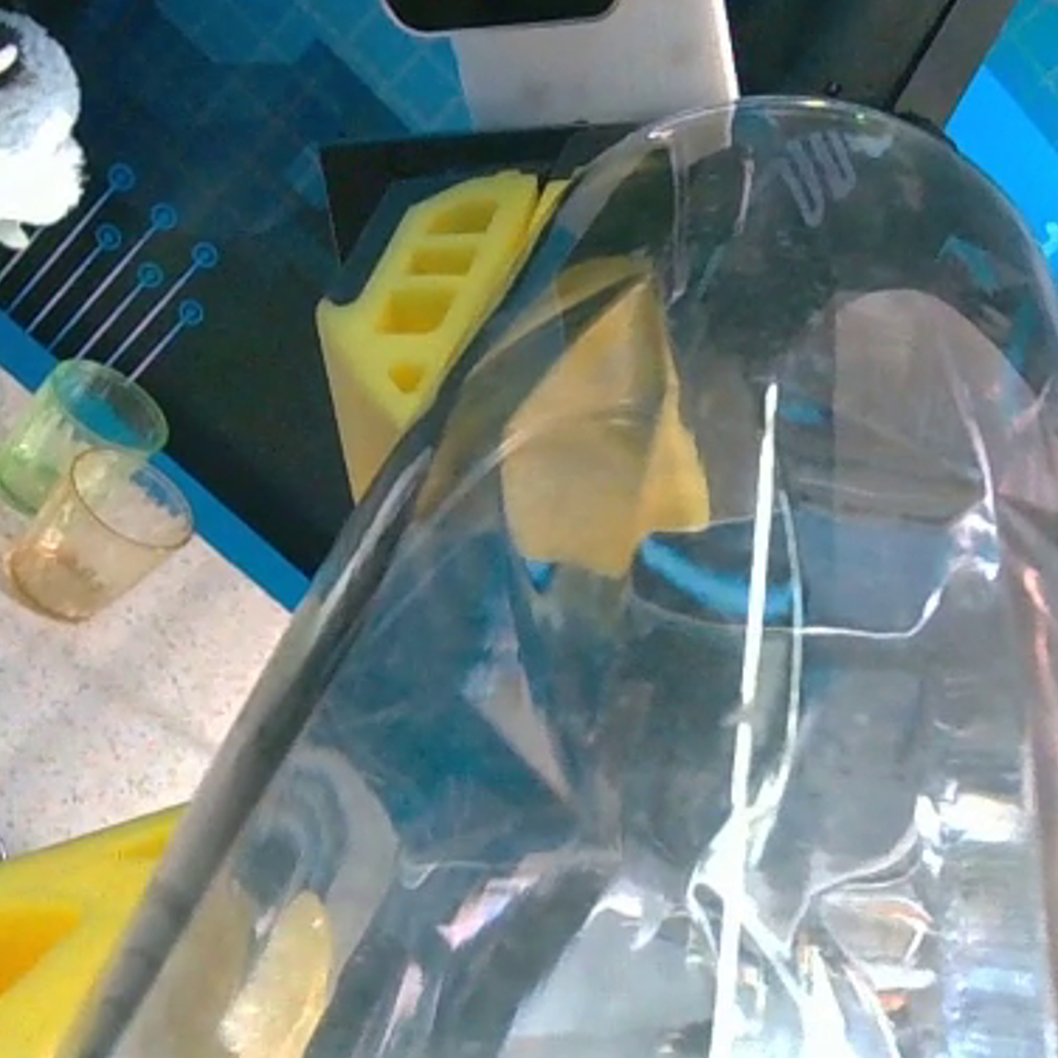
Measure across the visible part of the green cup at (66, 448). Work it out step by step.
Real span: about 9.7 cm
Edges: (11, 504), (133, 383)
Apparent span = sqrt((133 - 11)^2 + (504 - 383)^2) = 172 px
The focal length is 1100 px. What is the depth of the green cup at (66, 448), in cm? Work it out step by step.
Distance = focal length * real span / apparent span = 1100 * 9.7 / 172 = 62.0 cm
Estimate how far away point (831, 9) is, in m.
0.247
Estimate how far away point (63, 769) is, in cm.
54.4
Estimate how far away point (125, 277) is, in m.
0.767
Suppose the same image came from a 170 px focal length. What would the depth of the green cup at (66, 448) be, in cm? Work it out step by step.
Distance = focal length * real span / apparent span = 170 * 9.7 / 172 = 9.6 cm
